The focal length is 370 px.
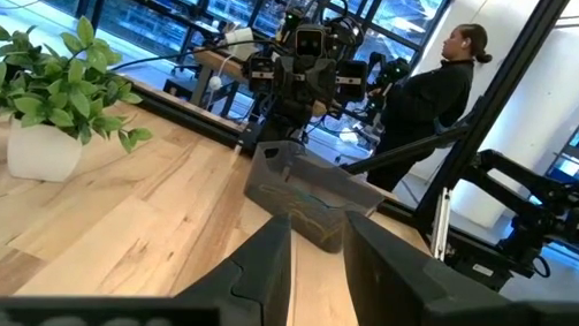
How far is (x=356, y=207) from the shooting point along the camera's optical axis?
640 millimetres

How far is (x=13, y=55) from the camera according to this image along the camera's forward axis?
333mm

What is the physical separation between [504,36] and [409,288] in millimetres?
4426

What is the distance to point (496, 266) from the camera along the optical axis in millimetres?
820

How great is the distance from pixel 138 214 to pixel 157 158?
17.0cm

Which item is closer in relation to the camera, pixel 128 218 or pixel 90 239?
pixel 90 239

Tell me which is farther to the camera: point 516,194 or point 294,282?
point 516,194

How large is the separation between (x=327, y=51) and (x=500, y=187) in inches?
20.59

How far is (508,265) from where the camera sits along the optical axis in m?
0.817

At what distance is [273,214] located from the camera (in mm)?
566

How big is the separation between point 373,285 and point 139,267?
32.1 centimetres

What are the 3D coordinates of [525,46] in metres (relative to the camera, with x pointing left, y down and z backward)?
(-0.444, -0.219, -0.699)

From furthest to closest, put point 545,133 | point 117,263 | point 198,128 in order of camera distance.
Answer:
point 545,133 > point 198,128 > point 117,263

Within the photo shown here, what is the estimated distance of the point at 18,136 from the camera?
14.36 inches

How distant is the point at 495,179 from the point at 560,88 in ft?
11.068

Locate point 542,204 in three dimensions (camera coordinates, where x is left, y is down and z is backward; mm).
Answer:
(-521, 85, -764)

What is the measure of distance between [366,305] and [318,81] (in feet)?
1.623

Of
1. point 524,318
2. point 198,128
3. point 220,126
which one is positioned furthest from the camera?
point 220,126

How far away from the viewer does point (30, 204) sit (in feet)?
1.179

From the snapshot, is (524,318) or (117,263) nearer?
(524,318)

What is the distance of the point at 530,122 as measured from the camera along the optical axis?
11.699 ft

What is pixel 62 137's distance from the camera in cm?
38.0

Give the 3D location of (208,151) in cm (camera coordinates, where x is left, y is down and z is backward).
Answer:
(15.0, -2.1, -69.3)
